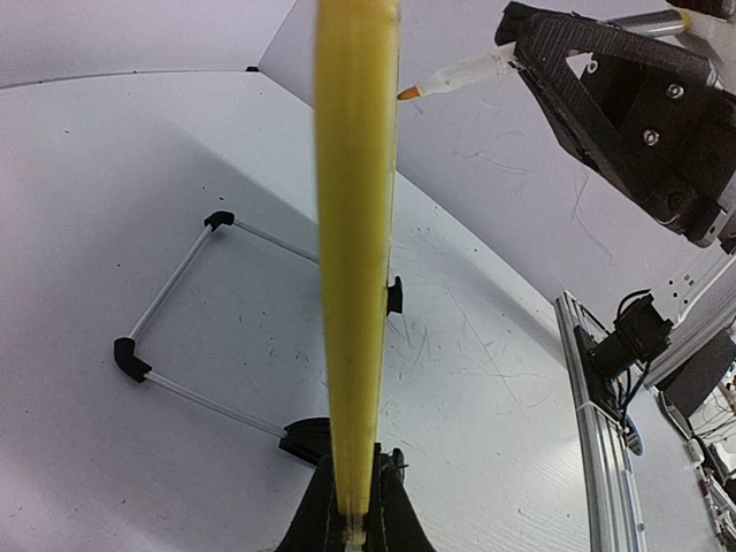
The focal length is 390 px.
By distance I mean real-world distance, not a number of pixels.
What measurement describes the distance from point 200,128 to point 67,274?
27.4 centimetres

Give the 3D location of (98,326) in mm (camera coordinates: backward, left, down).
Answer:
(-186, 146, 32)

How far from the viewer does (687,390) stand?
3.299 ft

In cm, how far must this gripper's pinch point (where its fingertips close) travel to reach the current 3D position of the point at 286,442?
12.4

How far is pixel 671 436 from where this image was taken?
0.591 metres

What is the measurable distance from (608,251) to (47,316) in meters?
0.800

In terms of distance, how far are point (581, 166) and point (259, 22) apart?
0.638 metres

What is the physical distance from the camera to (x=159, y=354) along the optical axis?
199mm

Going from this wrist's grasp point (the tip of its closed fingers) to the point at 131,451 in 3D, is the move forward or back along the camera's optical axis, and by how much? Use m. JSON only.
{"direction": "forward", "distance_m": 0.058}

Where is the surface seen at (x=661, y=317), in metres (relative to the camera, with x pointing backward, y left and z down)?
(-0.440, -0.434, 0.070)

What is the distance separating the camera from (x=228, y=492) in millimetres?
166

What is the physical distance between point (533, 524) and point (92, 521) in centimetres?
30.6

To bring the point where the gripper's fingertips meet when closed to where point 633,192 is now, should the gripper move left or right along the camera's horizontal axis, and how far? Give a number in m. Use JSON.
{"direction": "right", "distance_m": 0.105}

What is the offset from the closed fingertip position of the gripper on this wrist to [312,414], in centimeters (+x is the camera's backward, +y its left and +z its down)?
(-13.6, 2.9, 3.8)

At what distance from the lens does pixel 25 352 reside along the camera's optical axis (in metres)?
0.147

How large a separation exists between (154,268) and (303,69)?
0.623m

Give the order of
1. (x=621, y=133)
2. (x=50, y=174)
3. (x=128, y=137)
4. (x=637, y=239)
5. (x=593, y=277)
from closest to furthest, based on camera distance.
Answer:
1. (x=621, y=133)
2. (x=50, y=174)
3. (x=128, y=137)
4. (x=637, y=239)
5. (x=593, y=277)

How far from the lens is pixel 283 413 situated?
219mm

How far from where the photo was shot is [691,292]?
400 mm

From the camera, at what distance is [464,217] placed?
2.301 ft

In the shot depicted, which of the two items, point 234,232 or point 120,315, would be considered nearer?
point 120,315

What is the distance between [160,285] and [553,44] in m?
0.247

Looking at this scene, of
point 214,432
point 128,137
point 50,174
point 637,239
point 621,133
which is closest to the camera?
point 621,133

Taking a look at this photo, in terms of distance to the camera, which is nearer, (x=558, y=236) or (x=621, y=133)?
(x=621, y=133)

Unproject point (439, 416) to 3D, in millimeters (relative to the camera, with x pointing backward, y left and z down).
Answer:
(-292, -65, 118)

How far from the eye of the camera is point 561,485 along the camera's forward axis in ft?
1.005

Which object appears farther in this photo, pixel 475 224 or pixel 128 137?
pixel 475 224
